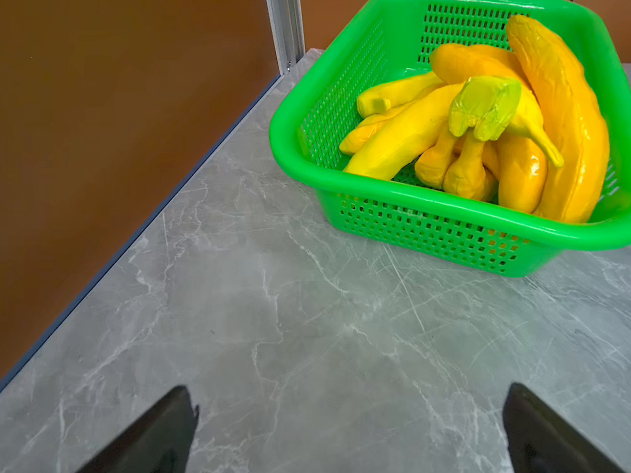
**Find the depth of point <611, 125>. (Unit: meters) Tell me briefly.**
0.212 m or so.

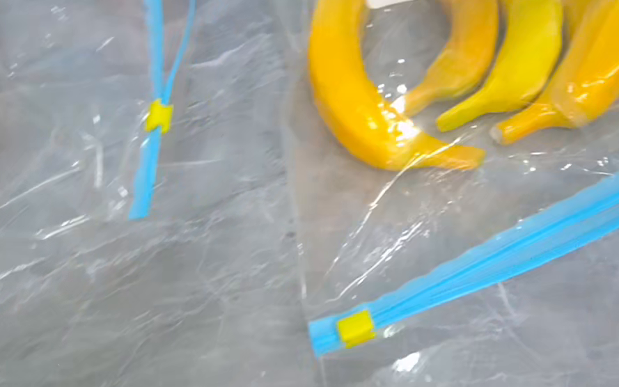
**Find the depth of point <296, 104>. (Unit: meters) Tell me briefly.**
0.295 m or so.

